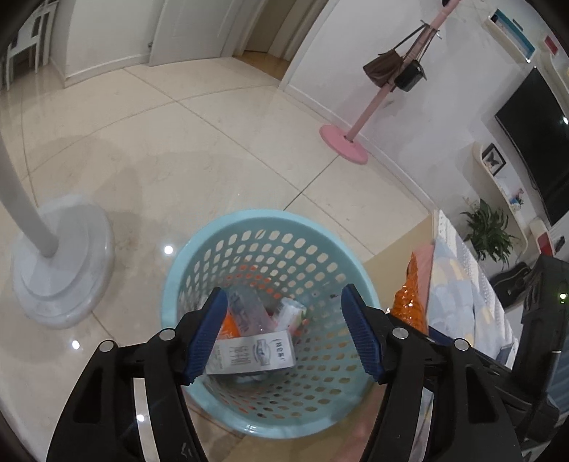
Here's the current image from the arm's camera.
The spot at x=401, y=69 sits 83.5 centimeters from the camera.
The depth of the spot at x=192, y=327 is 8.3 centimeters.
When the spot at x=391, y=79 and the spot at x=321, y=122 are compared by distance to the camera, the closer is the spot at x=391, y=79.
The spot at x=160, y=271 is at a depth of 48.7 centimeters.
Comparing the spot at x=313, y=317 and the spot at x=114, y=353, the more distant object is the spot at x=313, y=317.
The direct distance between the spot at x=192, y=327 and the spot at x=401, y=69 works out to 134.6 centimeters.
